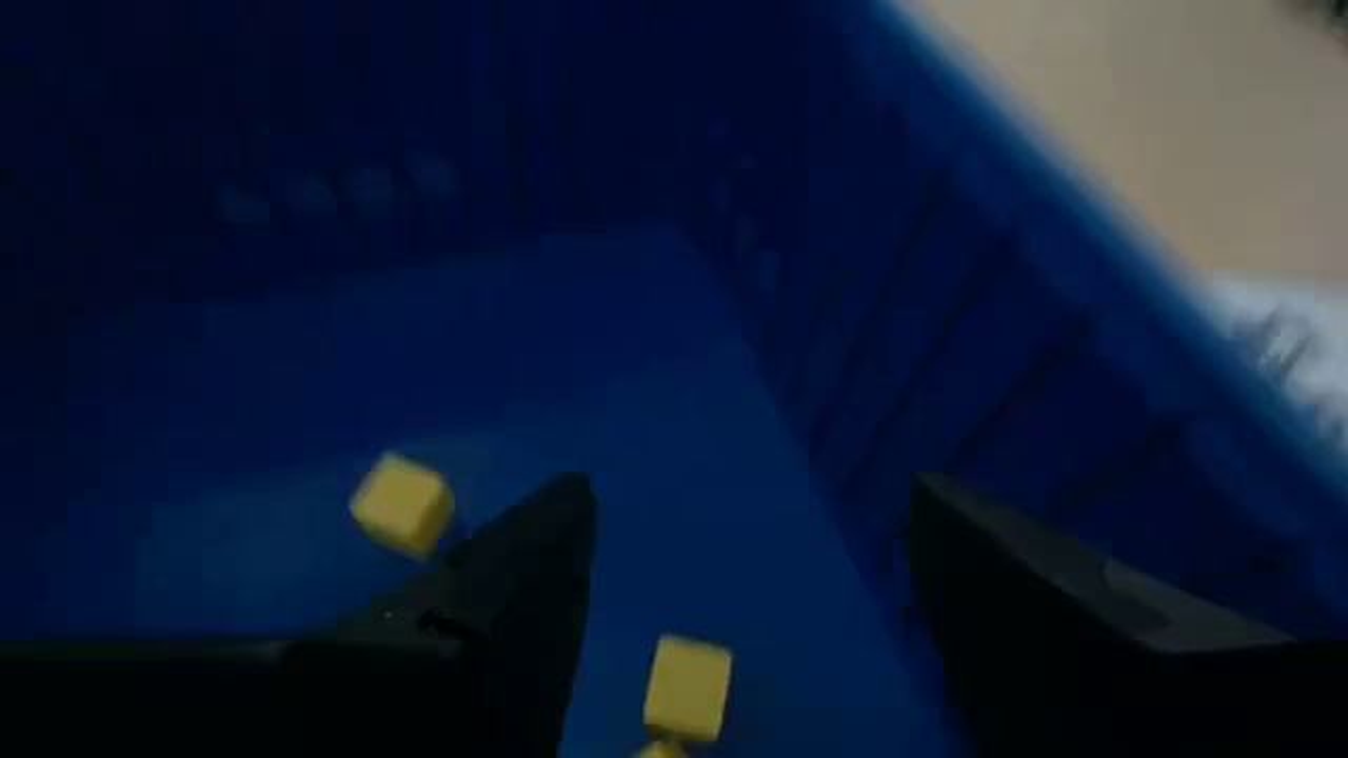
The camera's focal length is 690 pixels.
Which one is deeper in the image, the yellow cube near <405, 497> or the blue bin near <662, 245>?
The blue bin.
